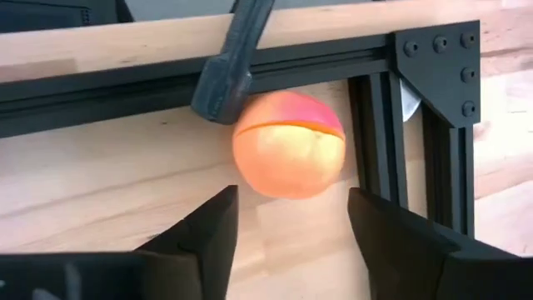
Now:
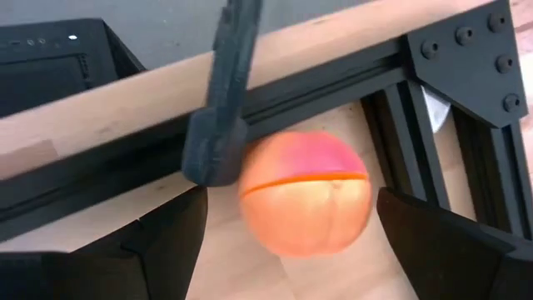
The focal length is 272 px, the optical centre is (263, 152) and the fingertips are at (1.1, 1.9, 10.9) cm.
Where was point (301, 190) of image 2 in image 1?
[290, 132]
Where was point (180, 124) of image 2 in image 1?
[195, 65]
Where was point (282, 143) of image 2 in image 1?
[280, 97]
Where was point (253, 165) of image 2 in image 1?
[251, 111]
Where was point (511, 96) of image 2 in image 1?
[469, 102]
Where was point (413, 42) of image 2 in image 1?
[399, 40]
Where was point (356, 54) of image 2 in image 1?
[351, 40]
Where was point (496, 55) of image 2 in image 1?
[463, 66]
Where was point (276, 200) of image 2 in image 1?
[267, 138]
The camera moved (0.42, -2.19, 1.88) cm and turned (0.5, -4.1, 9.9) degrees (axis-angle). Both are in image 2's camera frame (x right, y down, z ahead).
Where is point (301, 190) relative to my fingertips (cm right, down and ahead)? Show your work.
In image 1: (290, 132)
Lens distortion: small
Corrected for the turn = (290, 132) rotated by (-0.5, 4.1, -9.9) degrees = (306, 128)
Disparity in y = 128 - 190 = -62 px
Pixels from centre = 128 - 152 = -24 px
Depth = (focal length × move down - pixels from centre × move ahead) / disparity = (272 × (-2.19) - (-24) × 1.88) / (-62) = (-595.68 - (-45.12)) / (-62) = -550.56 / (-62) = 8.9 cm
Right of the camera = (x - centre x) × depth / focal length = (301 - 263) × 8.9 / 272 = 1.2 cm
Down from the camera = (y - centre y) × depth / focal length = (190 - 152) × 8.9 / 272 = 1.2 cm
From the fingertips = (right, down, depth) - fingertips = (1.2, 1.2, 8.9) - (1.1, 1.9, 10.9) = (0.1, -0.7, -2.0) cm
Would the fingertips close on that exact spot? maybe
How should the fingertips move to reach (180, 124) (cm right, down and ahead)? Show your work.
In image 1: (195, 65)
Lens distortion: small
Corrected for the turn = (195, 65) rotated by (-0.5, 4.1, -9.9) degrees = (202, 80)
Disparity in y = 80 - 124 = -44 px
Pixels from centre = 80 - 152 = -72 px
Depth = (focal length × move down - pixels from centre × move ahead) / disparity = (272 × (-2.19) - (-72) × 1.88) / (-44) = (-595.68 - (-135.36)) / (-44) = -460.32 / (-44) = 10.5 cm
Right of the camera = (x - centre x) × depth / focal length = (180 - 263) × 10.5 / 272 = -3.2 cm
Down from the camera = (y - centre y) × depth / focal length = (124 - 152) × 10.5 / 272 = -1.1 cm
From the fingertips = (right, down, depth) - fingertips = (-3.2, -1.1, 10.5) - (1.1, 1.9, 10.9) = (-4.3, -3.0, -0.4) cm
Would the fingertips close on that exact spot? no
